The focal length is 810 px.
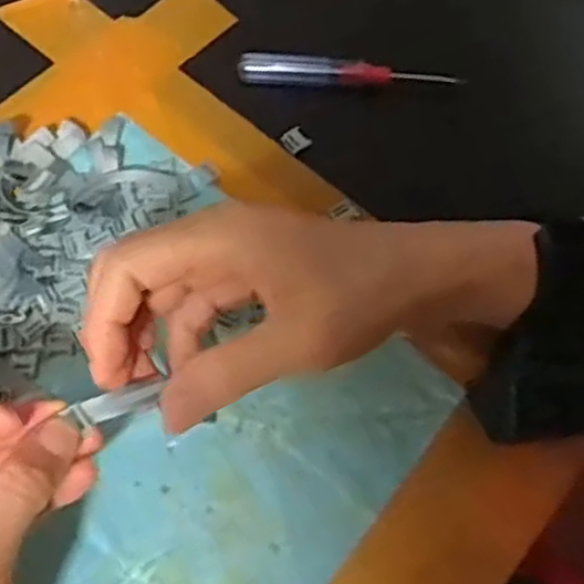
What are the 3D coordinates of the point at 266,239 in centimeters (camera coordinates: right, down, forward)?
(-0.9, -1.9, 29.1)

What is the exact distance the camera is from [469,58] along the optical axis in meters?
0.743

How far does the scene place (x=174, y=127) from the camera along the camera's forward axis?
0.428m

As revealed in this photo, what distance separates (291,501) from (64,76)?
252mm

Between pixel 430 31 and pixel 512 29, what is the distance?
0.319 ft

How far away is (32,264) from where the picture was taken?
0.384 meters

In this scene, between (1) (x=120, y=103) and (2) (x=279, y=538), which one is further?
(1) (x=120, y=103)

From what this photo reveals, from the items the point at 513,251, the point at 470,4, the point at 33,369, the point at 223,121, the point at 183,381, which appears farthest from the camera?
the point at 470,4

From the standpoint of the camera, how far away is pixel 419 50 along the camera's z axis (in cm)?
79.0

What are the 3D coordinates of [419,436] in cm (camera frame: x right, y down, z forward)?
(5.8, 6.4, 37.2)

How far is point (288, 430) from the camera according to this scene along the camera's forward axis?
369mm

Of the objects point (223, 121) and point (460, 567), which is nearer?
point (460, 567)

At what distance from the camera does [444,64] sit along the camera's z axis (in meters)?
0.772

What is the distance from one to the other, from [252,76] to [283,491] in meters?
0.219

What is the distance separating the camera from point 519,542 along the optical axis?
0.354 metres

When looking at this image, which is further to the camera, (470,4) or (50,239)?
(470,4)

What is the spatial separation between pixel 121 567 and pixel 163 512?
0.026 meters

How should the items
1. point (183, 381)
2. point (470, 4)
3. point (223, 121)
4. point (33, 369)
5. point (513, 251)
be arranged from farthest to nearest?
point (470, 4) → point (223, 121) → point (33, 369) → point (513, 251) → point (183, 381)

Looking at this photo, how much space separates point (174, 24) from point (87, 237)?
0.139 metres

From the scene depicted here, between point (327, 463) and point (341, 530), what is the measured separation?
1.08 inches

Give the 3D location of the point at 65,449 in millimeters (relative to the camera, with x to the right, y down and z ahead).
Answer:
(-82, 57, 305)

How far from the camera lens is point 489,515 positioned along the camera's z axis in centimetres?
35.2

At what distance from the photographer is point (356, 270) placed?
0.308 m
